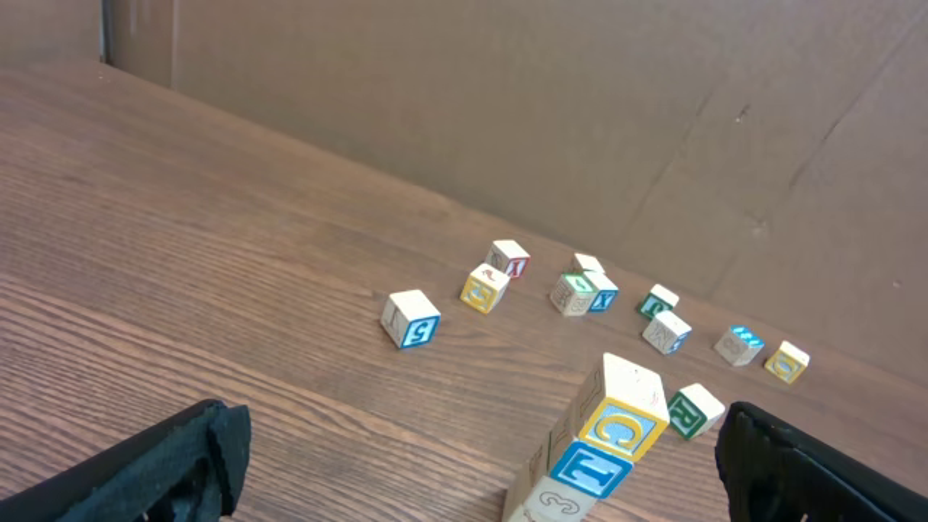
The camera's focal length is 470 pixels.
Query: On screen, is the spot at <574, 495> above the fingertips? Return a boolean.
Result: False.
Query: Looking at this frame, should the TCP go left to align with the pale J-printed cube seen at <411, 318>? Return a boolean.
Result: True
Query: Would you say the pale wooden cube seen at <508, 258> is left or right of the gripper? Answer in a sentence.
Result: The answer is right.
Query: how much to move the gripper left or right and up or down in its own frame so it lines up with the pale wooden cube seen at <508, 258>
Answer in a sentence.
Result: To center the pale wooden cube seen at <508, 258> on the tool axis, the gripper moves 42 mm to the right and 134 mm down.
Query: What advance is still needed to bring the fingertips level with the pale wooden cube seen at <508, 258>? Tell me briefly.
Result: 358 mm.
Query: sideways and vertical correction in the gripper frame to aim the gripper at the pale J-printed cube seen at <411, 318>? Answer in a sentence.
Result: The gripper should go 39 mm to the left and 113 mm down.
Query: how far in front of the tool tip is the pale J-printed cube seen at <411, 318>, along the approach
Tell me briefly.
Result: Still 215 mm.
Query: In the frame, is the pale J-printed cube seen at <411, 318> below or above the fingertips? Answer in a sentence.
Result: In the frame, the pale J-printed cube seen at <411, 318> is above the fingertips.
